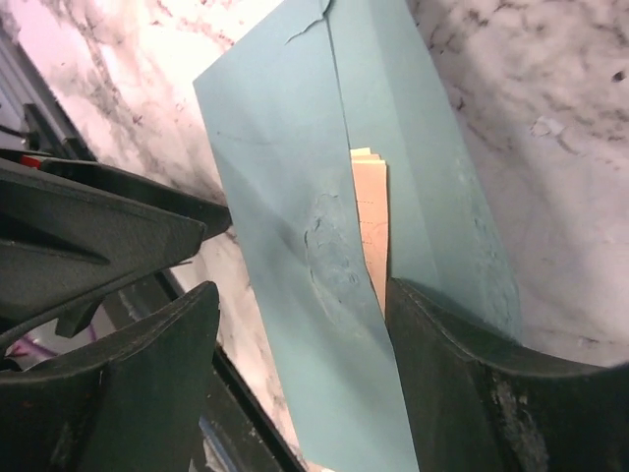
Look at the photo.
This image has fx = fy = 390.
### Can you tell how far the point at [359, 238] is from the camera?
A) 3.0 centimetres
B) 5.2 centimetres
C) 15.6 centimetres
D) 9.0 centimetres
C) 15.6 centimetres

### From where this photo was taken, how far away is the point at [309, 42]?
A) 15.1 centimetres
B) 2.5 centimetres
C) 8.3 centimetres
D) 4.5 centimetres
A) 15.1 centimetres

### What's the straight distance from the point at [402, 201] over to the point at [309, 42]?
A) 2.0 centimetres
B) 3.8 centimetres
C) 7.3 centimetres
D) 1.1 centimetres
C) 7.3 centimetres

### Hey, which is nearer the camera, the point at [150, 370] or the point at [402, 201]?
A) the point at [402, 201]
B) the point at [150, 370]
B) the point at [150, 370]

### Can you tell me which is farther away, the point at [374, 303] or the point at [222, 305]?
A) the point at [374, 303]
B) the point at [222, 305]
B) the point at [222, 305]

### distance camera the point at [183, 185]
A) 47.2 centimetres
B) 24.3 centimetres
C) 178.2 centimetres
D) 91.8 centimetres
B) 24.3 centimetres

